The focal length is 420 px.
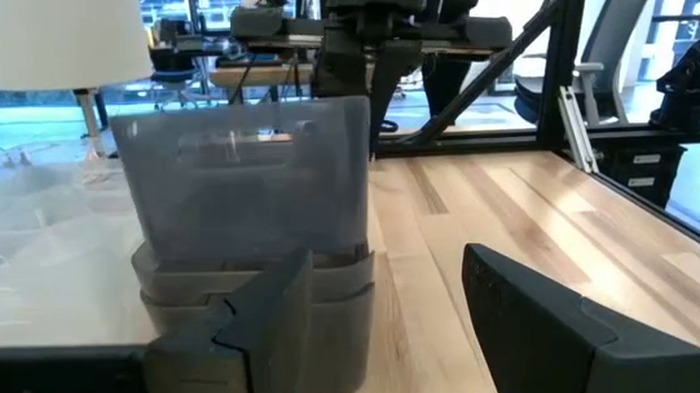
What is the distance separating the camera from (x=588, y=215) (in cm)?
51.4

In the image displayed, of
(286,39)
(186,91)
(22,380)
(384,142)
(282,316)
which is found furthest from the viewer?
(186,91)

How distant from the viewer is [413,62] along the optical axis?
26.3 centimetres

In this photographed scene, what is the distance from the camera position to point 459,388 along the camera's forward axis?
0.281m

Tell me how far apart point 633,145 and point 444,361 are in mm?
668

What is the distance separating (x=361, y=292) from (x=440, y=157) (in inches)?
20.68

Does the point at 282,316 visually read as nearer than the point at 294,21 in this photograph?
Yes

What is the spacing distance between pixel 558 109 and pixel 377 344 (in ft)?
1.900

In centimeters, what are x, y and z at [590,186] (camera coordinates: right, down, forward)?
(34.3, -1.4, 59.5)

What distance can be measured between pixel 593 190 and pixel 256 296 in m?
0.617

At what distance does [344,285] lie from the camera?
0.220m

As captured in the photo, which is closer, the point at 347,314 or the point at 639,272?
the point at 347,314

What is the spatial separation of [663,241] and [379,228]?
1.010ft

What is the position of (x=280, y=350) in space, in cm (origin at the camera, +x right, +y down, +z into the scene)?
(-1.3, 2.8, 7.6)

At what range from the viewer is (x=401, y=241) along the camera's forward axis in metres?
0.465

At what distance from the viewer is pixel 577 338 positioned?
0.202 ft

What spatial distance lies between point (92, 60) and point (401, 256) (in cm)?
37.7

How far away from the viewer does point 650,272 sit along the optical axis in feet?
1.310

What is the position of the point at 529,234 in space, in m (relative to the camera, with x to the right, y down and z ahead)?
(0.202, 0.043, 0.472)

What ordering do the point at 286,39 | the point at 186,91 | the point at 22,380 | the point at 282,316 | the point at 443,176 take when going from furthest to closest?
the point at 186,91 > the point at 443,176 > the point at 286,39 > the point at 282,316 > the point at 22,380

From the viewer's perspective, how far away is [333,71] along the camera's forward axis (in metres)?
0.265

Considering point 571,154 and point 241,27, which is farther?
point 571,154

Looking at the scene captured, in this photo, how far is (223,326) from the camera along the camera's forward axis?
0.065 m
